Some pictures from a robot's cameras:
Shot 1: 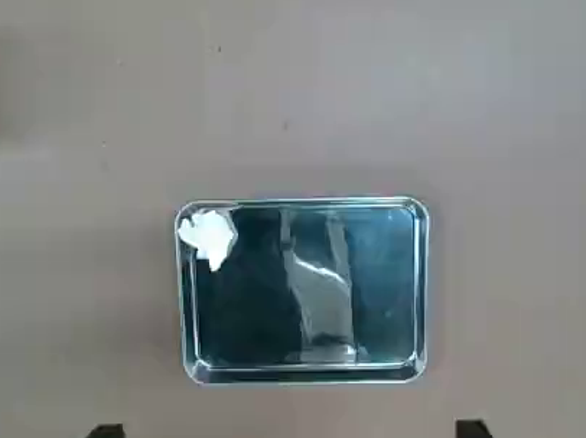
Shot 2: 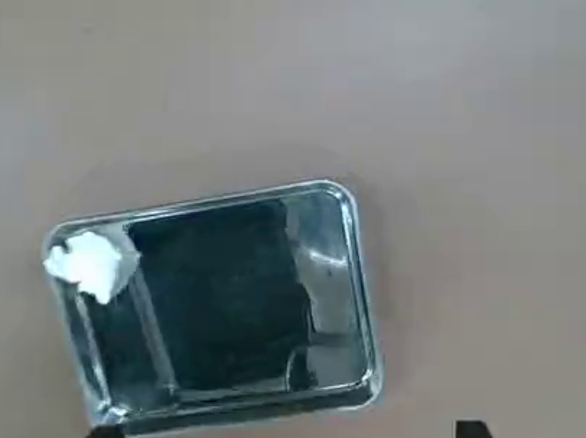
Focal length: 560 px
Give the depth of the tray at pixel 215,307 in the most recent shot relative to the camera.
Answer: 485 mm
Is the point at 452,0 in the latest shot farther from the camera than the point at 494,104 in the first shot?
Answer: no
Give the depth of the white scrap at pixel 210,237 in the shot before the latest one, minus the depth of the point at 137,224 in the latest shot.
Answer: 126 mm
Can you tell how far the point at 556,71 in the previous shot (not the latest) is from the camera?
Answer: 557 mm
